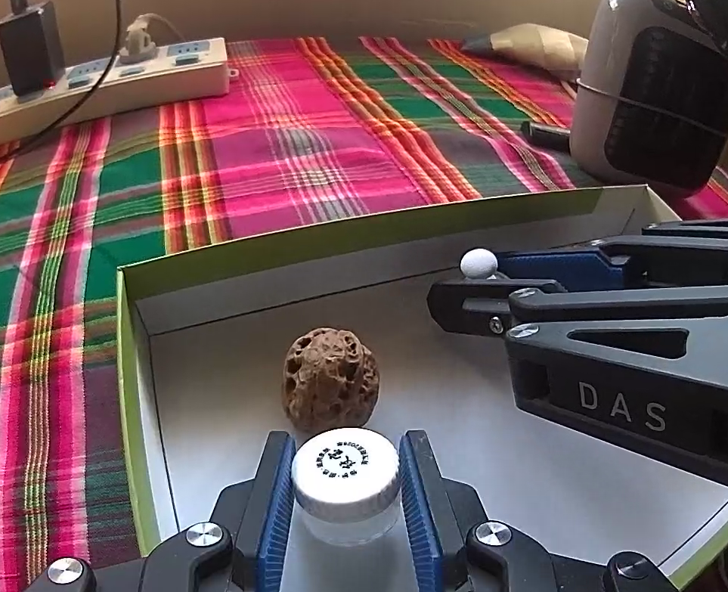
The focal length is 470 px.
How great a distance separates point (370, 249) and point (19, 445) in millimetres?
145

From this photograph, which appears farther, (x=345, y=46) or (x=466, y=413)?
(x=345, y=46)

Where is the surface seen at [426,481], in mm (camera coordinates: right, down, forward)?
(14, 39, 92)

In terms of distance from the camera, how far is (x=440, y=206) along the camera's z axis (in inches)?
6.49

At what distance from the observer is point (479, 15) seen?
1.618 ft

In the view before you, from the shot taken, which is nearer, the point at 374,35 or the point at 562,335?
the point at 562,335

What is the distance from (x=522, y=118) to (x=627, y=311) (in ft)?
0.937

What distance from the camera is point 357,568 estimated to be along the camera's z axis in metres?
0.111

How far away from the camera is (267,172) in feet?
0.769

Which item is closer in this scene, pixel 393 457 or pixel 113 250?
pixel 393 457

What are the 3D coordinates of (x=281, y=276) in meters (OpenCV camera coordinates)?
(-0.029, -0.007, 0.160)

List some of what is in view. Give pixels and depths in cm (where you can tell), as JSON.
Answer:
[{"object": "box", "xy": [131, 388], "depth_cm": 11.1}, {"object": "small clear jar", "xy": [346, 486]}, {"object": "plaid-covered table", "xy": [59, 237], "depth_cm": 19.1}]

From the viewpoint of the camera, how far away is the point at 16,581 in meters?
0.090

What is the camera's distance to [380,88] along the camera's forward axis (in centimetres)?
33.4

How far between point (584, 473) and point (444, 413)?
0.054 meters

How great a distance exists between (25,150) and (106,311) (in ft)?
0.639

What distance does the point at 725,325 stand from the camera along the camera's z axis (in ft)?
0.217

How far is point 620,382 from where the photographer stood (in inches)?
2.76
